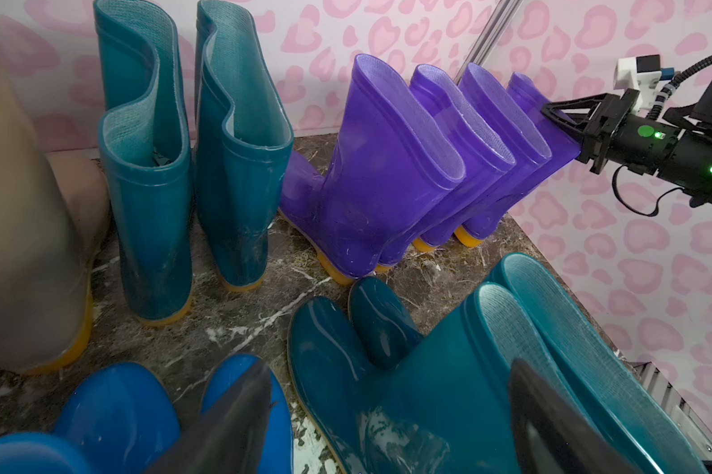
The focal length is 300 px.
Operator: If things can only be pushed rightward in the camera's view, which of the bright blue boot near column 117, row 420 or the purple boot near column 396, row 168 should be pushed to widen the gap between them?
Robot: the purple boot
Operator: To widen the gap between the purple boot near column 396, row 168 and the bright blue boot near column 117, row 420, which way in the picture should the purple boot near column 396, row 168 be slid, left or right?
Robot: right
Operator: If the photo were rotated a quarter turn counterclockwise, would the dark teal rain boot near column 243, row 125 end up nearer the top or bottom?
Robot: bottom
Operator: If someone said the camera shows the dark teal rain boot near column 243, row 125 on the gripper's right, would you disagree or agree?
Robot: disagree
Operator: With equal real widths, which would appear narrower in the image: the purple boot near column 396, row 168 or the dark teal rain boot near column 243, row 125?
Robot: the purple boot
